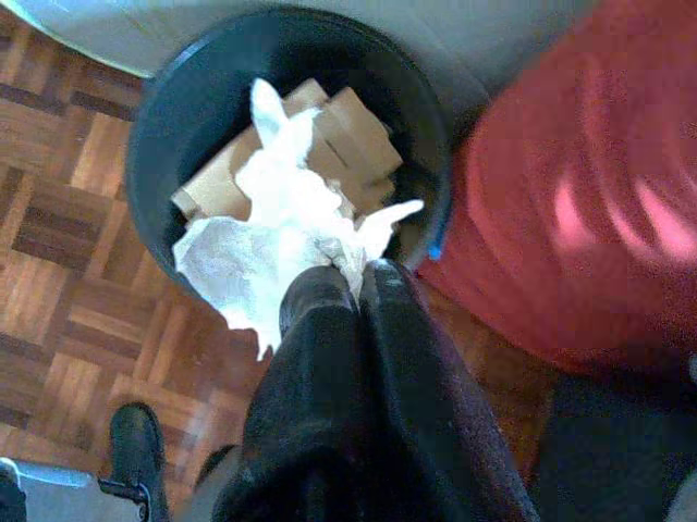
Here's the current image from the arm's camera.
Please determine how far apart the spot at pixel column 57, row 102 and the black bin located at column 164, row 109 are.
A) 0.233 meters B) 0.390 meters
B) 0.390 meters
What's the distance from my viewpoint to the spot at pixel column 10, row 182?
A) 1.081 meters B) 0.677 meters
B) 0.677 meters
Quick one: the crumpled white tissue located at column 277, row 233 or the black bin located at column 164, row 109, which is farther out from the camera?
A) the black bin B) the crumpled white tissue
A) the black bin
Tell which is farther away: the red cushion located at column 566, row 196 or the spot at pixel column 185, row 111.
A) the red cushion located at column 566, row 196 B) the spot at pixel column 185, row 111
B) the spot at pixel column 185, row 111
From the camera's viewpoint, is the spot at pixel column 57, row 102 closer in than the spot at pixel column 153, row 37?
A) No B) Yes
A) No
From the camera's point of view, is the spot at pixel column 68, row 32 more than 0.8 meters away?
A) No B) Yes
A) No
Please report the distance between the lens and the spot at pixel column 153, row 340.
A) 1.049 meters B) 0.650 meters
B) 0.650 meters
